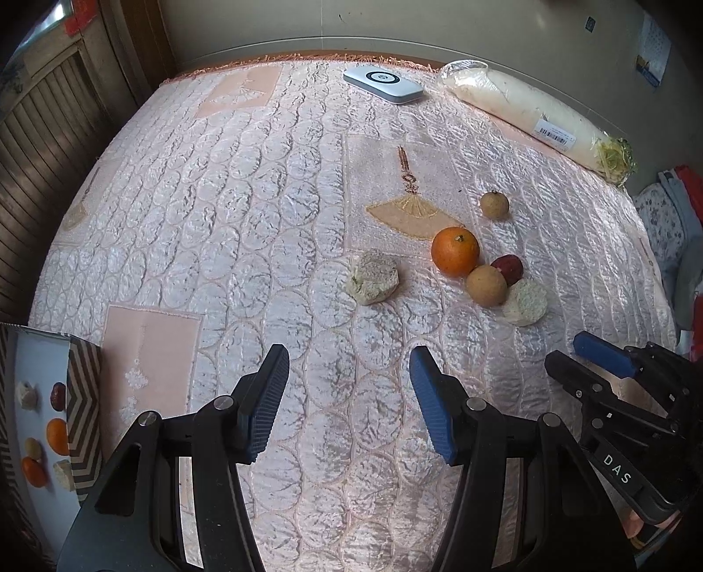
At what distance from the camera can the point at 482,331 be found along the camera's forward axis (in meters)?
0.163

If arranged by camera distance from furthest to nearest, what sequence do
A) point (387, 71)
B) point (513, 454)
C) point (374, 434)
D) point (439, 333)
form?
point (387, 71) > point (439, 333) > point (374, 434) > point (513, 454)

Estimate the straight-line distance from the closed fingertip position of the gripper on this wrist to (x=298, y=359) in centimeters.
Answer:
3.7

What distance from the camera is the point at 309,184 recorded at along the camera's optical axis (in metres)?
0.204

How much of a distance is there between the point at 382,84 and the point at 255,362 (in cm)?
31.8

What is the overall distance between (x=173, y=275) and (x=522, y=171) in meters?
0.344

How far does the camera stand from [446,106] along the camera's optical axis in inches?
10.68

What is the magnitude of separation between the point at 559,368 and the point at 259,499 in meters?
0.202

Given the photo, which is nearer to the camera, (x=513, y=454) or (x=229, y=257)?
(x=513, y=454)

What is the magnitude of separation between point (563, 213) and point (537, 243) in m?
0.077

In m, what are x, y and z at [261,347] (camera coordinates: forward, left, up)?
(0.153, 0.052, -0.036)

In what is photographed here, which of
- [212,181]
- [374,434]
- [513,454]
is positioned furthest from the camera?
[212,181]

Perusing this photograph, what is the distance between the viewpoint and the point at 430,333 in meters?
0.162

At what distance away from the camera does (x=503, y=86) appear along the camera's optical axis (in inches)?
8.60

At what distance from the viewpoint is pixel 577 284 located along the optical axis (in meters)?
0.181

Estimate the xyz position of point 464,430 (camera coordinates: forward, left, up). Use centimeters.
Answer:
(6.8, -3.5, -4.3)

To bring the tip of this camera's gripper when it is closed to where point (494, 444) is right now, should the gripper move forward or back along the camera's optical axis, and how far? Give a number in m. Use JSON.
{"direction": "back", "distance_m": 0.074}

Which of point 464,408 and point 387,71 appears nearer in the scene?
point 464,408

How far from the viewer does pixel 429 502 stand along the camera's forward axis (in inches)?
4.69

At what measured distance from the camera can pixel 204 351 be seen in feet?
0.492

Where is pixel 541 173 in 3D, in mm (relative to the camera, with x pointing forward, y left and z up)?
(235, -225, 132)

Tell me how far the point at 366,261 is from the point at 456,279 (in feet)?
0.217

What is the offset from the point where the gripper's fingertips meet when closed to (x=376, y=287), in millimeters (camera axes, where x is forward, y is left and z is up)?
(24, -17, 35)

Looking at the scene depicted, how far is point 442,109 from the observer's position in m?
0.267

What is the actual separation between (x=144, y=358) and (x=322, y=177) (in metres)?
0.194

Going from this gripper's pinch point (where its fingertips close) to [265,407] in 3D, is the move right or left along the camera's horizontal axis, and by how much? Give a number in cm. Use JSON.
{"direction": "left", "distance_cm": 2.8}

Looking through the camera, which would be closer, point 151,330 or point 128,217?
point 151,330
